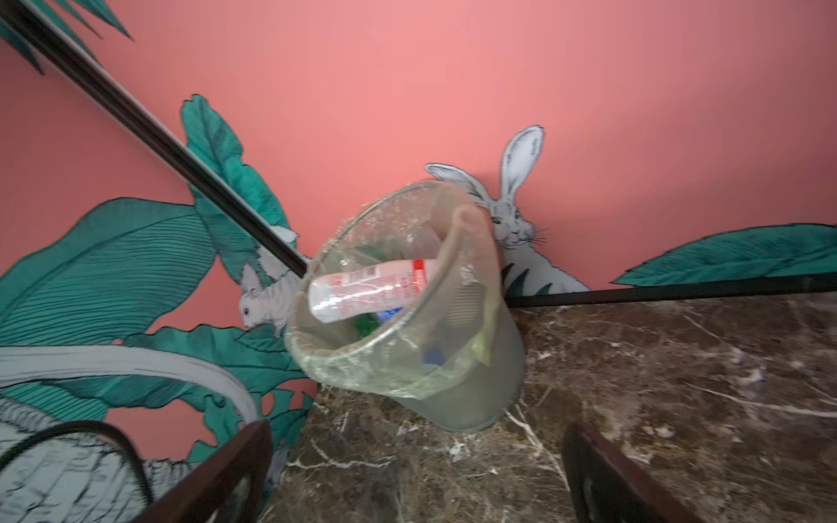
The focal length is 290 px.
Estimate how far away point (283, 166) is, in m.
0.54
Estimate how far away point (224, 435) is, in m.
0.60
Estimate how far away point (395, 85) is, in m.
0.38
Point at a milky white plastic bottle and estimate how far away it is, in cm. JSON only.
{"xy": [382, 287], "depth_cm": 35.0}
